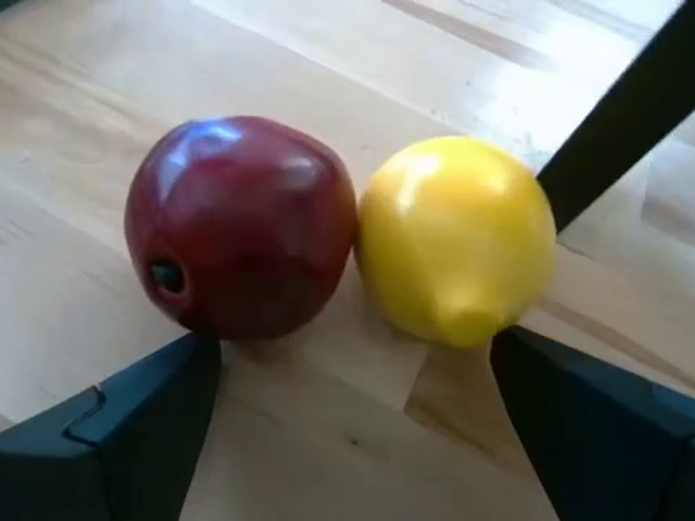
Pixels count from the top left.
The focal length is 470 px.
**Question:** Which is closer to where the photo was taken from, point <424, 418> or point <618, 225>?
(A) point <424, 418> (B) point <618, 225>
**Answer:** A

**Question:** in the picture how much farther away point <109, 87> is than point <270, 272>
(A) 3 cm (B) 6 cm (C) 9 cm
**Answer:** B

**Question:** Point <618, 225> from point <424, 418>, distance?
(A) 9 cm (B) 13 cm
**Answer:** A

